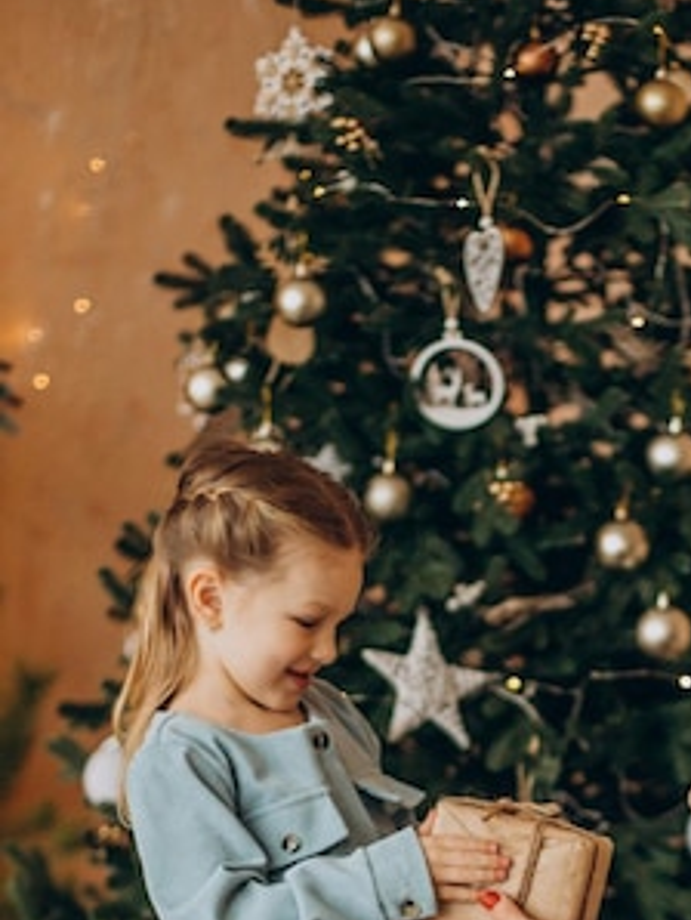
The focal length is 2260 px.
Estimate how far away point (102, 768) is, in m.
3.162
